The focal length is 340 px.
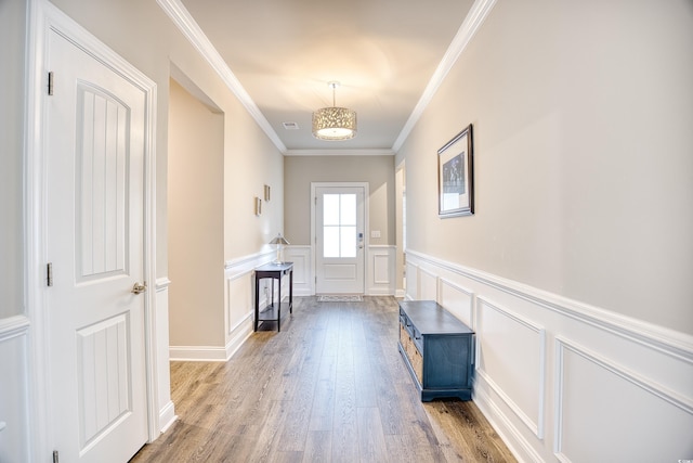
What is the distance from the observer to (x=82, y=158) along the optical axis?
1432 millimetres

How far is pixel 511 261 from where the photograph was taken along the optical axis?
184 centimetres

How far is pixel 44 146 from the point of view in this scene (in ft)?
4.06

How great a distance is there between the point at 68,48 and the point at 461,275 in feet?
8.55

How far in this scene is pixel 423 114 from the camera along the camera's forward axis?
380 centimetres

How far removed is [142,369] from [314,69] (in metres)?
2.60

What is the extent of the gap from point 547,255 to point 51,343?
2.07 m

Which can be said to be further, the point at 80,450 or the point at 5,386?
the point at 80,450

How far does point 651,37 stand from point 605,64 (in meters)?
0.16

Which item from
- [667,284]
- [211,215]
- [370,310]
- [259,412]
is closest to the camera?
[667,284]

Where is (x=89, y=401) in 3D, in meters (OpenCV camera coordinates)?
(-1.13, 0.74, 1.47)

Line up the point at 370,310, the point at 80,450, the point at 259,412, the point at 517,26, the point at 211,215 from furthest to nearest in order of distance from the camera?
the point at 370,310 → the point at 211,215 → the point at 259,412 → the point at 517,26 → the point at 80,450

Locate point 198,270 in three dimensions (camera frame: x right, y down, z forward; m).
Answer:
(-1.34, 0.35, 3.04)

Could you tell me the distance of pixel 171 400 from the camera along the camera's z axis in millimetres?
2307

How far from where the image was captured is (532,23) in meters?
1.61

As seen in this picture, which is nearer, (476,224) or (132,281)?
(132,281)

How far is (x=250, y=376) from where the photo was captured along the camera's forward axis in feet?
9.01

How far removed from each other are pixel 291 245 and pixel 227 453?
436cm

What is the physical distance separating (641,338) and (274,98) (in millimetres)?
3592

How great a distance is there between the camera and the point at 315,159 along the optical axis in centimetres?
607

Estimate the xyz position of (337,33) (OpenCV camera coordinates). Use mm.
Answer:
(-66, -1427, 2414)

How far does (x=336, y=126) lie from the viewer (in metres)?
3.33

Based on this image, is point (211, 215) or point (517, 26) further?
point (211, 215)
